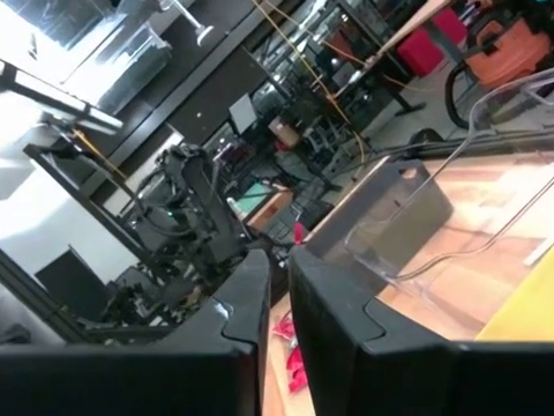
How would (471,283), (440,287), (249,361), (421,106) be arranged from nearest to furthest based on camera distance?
(249,361) → (471,283) → (440,287) → (421,106)

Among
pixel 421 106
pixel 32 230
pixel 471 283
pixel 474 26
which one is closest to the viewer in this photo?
pixel 471 283

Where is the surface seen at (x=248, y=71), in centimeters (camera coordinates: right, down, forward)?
(-32.1, -152.6, 416.8)

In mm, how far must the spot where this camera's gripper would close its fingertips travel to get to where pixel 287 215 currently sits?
1894

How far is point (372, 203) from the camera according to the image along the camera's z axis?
64.6 centimetres

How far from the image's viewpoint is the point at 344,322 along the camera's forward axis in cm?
6.9

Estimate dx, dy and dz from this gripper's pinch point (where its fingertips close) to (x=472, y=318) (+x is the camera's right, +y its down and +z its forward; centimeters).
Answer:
(17.6, 8.3, 24.6)

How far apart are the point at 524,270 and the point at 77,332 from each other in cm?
73.0

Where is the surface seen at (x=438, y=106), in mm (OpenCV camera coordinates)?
(1460, -922, 3515)

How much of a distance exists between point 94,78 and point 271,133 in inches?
77.26

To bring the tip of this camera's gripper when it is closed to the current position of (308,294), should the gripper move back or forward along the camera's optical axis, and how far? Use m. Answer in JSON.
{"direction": "back", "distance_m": 0.022}

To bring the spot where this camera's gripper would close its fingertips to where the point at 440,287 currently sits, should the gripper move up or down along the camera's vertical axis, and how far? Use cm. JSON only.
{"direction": "down", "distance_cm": 6.8}

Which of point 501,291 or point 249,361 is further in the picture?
point 501,291

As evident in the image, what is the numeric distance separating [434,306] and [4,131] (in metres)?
3.82

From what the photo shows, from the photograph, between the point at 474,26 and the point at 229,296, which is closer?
the point at 229,296

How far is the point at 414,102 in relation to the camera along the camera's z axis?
160.38 inches

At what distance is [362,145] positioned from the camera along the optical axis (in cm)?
427.7

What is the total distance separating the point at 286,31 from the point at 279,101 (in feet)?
2.46

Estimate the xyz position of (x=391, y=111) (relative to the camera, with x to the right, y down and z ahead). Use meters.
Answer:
(1.287, -1.090, 4.329)

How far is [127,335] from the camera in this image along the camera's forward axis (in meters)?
0.75

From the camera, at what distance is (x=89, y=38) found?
3477 mm

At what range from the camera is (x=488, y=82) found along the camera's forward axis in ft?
9.03

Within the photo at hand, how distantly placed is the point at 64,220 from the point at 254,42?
271.3 cm

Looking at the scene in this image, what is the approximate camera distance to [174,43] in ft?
13.32

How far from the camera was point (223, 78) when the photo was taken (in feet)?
13.64

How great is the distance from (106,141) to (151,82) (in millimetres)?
825

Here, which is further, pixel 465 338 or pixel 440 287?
pixel 440 287
